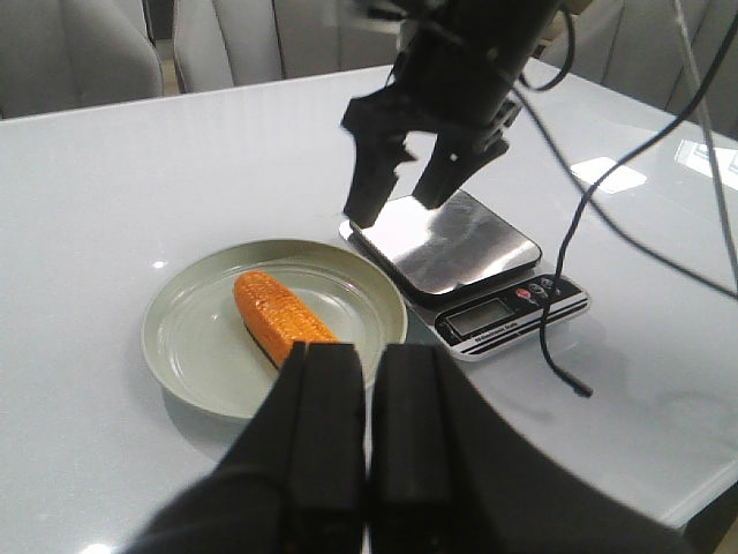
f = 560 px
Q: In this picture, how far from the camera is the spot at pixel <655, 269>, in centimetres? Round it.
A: I'd say 56 cm.
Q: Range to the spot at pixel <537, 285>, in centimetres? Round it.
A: It's about 49 cm away.
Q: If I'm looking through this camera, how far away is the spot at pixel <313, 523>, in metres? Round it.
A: Close to 0.07 m.
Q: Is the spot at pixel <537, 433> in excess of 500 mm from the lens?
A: No
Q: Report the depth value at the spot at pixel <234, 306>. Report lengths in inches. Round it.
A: About 18 in from the camera.
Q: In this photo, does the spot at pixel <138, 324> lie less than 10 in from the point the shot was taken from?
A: No
